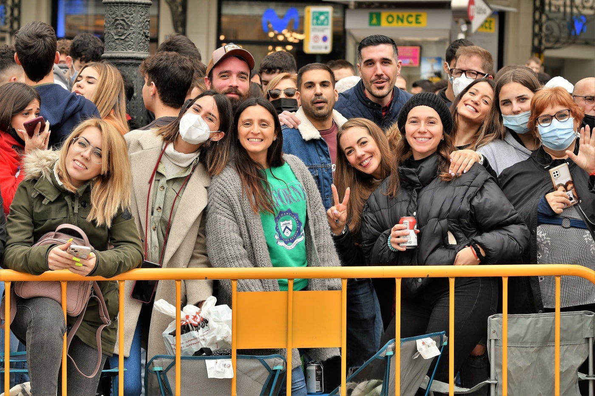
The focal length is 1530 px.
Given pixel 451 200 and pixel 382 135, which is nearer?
pixel 451 200

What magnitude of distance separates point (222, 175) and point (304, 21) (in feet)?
66.2

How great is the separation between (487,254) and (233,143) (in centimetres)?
179

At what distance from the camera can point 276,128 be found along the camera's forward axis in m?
9.30

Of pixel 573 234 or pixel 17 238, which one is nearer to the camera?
pixel 17 238

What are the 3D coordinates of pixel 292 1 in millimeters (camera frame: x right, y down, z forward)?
(-93, -3739, 29094)

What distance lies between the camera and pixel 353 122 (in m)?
10.3

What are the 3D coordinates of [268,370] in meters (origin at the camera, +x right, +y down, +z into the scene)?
(-0.15, 0.90, 7.98)

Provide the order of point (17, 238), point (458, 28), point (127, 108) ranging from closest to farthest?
point (17, 238) → point (127, 108) → point (458, 28)

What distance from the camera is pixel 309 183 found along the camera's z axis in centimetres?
933

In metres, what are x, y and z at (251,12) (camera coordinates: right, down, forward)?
(-0.87, -3.55, 29.12)

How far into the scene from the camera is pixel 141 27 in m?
12.4

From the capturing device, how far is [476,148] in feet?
33.9

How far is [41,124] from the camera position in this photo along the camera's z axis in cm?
904

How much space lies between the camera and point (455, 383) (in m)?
9.52

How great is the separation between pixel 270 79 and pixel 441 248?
6404mm

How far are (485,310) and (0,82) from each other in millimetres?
4621

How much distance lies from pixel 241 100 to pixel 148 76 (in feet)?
2.17

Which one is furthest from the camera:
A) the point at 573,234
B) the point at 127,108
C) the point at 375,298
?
the point at 127,108

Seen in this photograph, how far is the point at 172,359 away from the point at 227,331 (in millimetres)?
327

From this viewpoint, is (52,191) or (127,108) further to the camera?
(127,108)

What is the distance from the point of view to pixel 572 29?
99.5ft

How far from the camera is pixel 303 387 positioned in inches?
336
